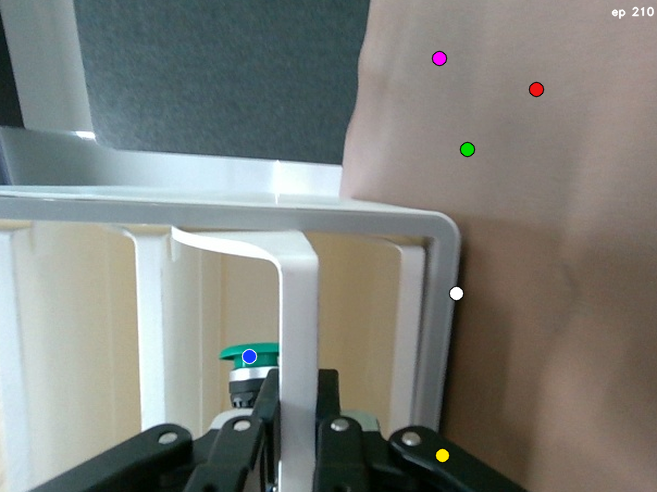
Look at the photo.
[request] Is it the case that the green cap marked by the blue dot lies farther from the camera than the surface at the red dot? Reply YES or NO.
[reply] YES
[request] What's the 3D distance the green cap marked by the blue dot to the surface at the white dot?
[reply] It comes to 11.4 cm.
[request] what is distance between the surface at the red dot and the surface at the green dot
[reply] Estimated: 6.1 cm.
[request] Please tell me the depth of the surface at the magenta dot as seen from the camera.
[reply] I'd say 27.3 cm.
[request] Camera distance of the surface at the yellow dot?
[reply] Looks like 10.3 cm.
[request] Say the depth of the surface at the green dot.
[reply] Around 22.6 cm.
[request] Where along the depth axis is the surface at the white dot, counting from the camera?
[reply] It's 22.7 cm away.
